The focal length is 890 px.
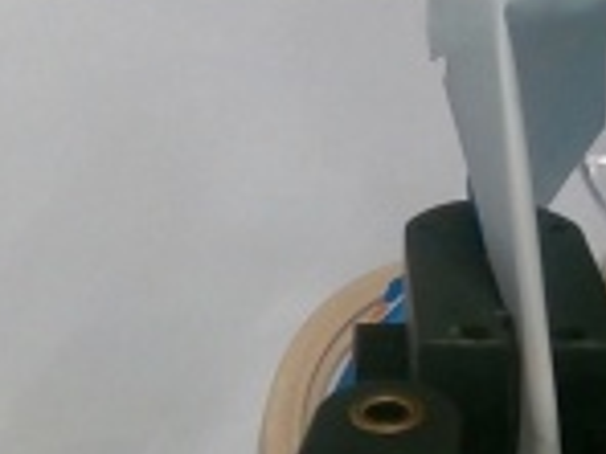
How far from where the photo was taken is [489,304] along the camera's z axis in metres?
0.092

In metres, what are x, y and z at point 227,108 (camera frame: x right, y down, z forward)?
(-0.024, -0.040, 0.313)

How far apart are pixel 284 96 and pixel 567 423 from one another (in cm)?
24.5

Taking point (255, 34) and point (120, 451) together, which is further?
point (255, 34)

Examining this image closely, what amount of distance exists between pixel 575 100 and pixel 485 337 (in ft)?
0.185

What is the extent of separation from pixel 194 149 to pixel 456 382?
227 millimetres

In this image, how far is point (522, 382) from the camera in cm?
8.5

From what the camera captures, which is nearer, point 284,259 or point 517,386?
point 517,386

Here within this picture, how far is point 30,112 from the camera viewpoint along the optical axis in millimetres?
303

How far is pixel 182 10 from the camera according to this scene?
1.095ft

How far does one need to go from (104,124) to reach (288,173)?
0.201 ft

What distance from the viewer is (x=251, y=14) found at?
1.103ft

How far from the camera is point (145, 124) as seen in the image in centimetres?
30.5

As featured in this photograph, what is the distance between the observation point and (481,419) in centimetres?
8.5

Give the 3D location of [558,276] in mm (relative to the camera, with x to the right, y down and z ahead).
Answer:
(29, 6, 98)

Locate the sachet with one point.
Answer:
[522, 34]

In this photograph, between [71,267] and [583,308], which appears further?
[71,267]

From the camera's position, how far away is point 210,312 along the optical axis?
0.891ft
